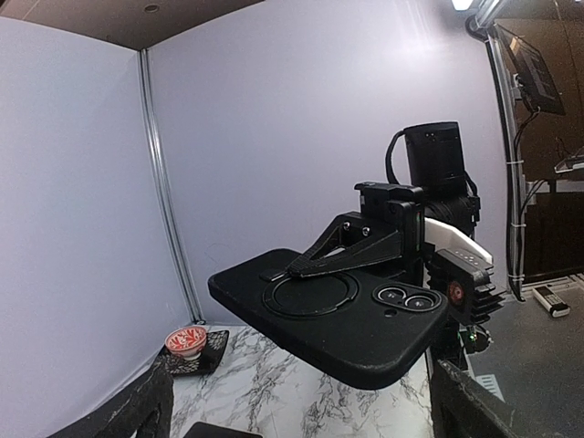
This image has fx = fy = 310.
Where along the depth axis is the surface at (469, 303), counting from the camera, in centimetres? 15.2
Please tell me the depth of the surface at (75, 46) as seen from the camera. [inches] 23.6
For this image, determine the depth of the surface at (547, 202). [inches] 66.2
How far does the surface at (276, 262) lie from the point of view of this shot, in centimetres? 22.0
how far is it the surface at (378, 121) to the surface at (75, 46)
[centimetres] 86.6
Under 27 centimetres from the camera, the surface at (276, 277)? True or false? true
